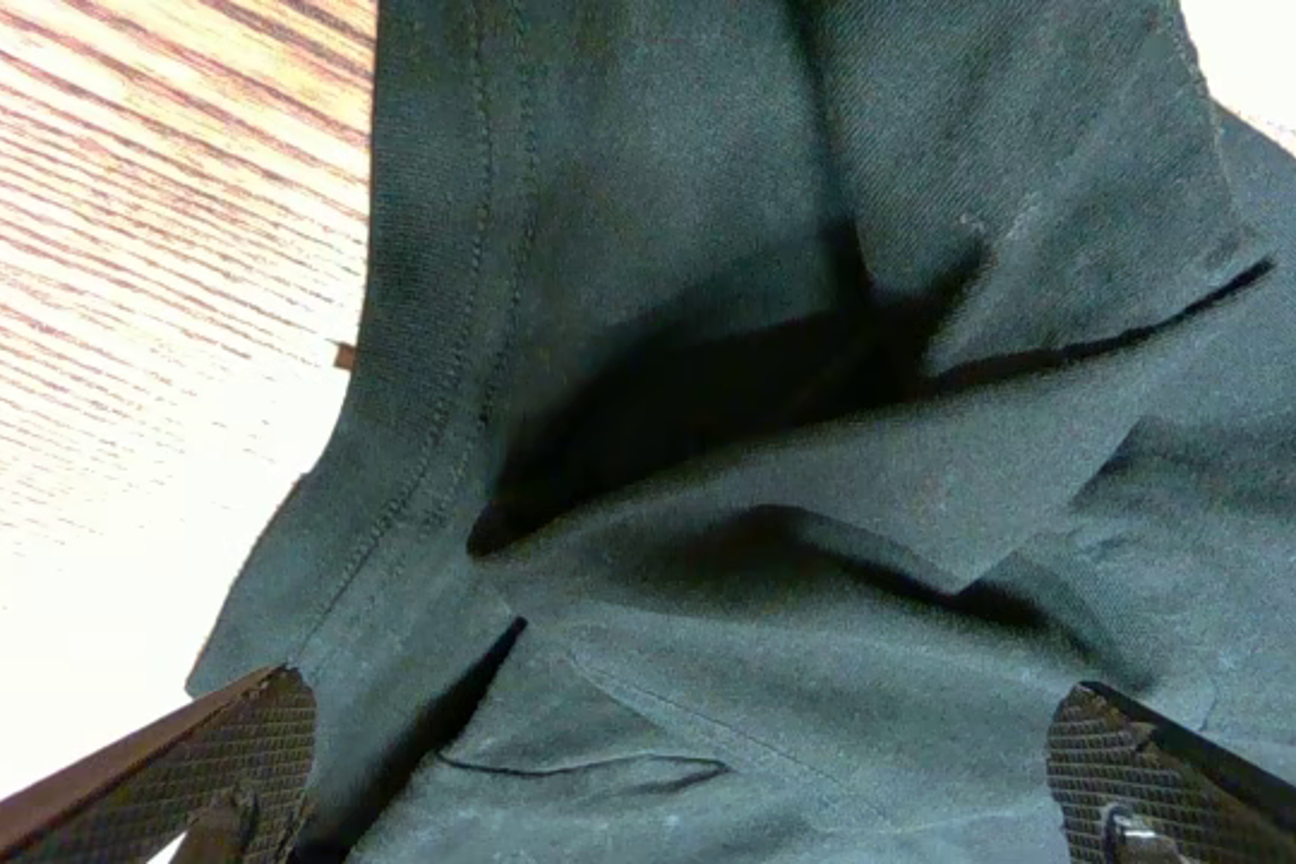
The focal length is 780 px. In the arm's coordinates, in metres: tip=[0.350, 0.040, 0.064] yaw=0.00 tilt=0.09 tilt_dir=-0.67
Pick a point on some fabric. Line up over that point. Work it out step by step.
Fabric: at (901, 394)
Where the gripper would land: (661, 438)
Offset right in the image ≈ 0.046 m
Offset up in the image ≈ 0.011 m
Image right, in the arm's axes = (cos(yaw), sin(yaw)) = (cos(0.00), sin(0.00)) = (1.000, 0.000)
Image up, in the arm's axes = (-sin(yaw), cos(yaw)) = (0.000, 1.000)
Move = offset right · image right + offset up · image up = 0.046 · (1.000, 0.000) + 0.011 · (0.000, 1.000) = (0.046, 0.011) m
Goal = tip + move = (0.350, 0.040) + (0.046, 0.011) = (0.396, 0.051) m
Distance to move = √(0.046² + 0.011²) = 0.047 m
Lined up before moving (within 0.02 m)? 0.047 ≥ 0.02, so no
